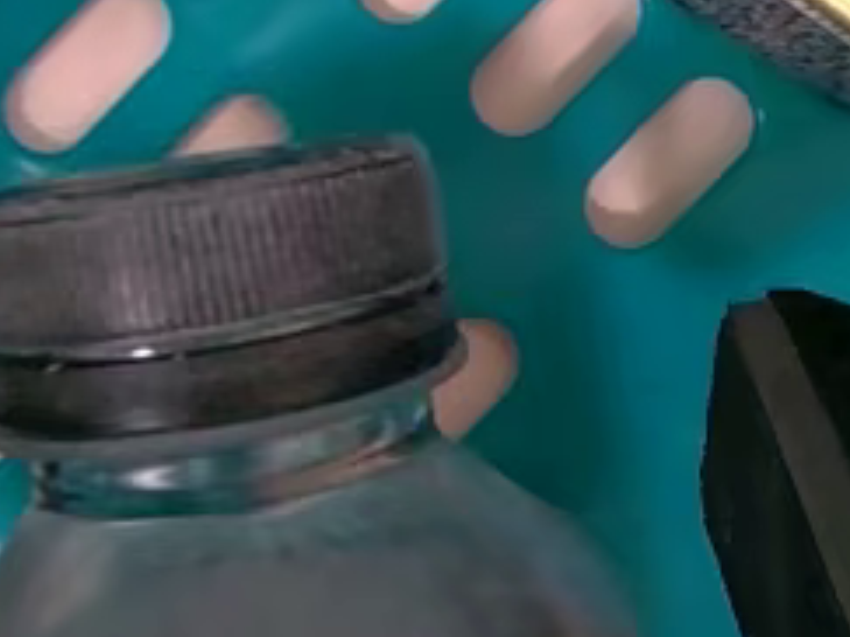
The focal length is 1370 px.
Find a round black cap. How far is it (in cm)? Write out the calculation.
Pixel: (222, 288)
Opposite edges: (185, 163), (226, 426)
Apparent size = √((226 − 185)² + (426 − 163)²) = 266 px
Actual size ≈ 1.9 cm
Depth = focal length × actual size ÷ apparent size = 1370 × 1.9 ÷ 266 = 9.8 cm
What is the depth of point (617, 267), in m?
0.155
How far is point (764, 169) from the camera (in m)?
0.154
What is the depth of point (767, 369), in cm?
10.9
